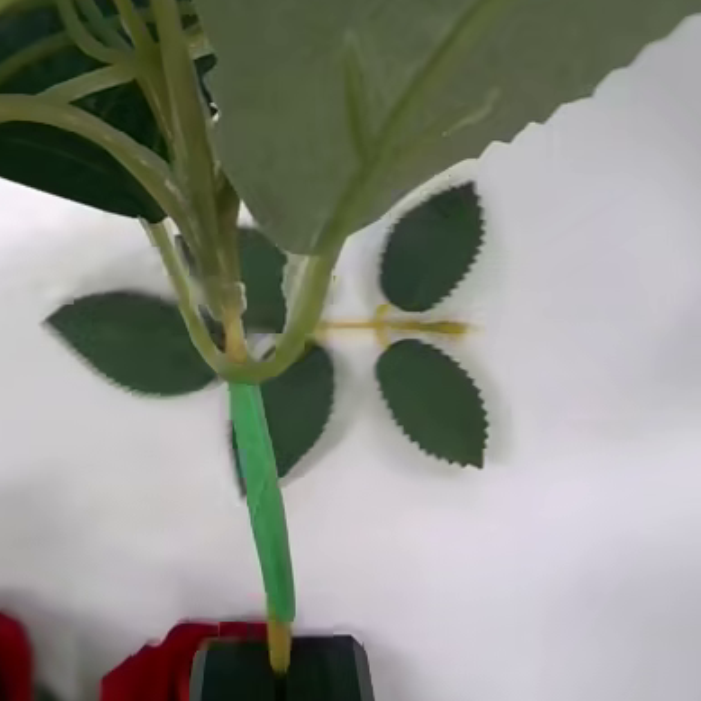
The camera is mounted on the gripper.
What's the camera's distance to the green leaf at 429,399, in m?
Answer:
approximately 0.222 m
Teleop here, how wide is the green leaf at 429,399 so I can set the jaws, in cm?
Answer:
approximately 2.7 cm
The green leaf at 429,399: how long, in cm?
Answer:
approximately 4.5 cm
